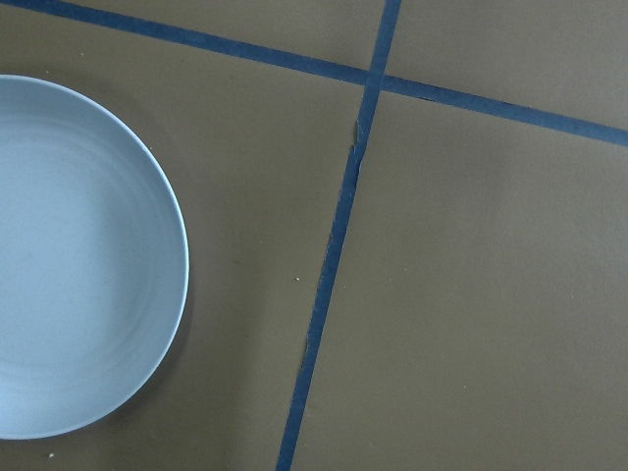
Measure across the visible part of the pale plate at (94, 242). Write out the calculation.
Physical size ≈ 20.2 cm
Edge pixels: (94, 102), (94, 420)
Size in pixels = 420 − 102 = 318 px
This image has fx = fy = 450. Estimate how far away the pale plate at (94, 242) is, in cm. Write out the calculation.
Depth = focal length × physical size ÷ size in pixels = 450 × 20.2 ÷ 318 = 28.6 cm
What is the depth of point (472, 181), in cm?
30.5
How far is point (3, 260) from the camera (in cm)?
30.2
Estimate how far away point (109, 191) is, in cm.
29.9
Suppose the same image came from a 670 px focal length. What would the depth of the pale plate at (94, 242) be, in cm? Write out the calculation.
Depth = focal length × physical size ÷ size in pixels = 670 × 20.2 ÷ 318 = 42.6 cm
